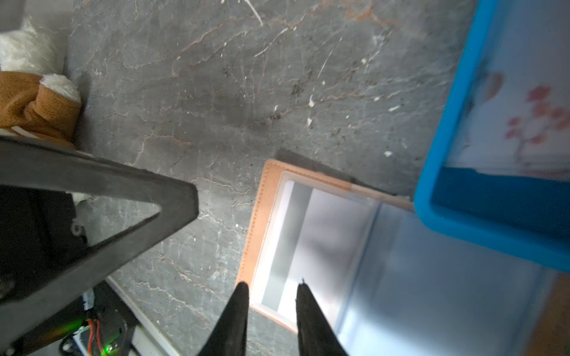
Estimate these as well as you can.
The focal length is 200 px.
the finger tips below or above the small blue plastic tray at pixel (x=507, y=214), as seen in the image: Below.
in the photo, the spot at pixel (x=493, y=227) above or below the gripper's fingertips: Above.
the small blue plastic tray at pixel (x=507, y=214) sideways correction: 0.11 m to the right.
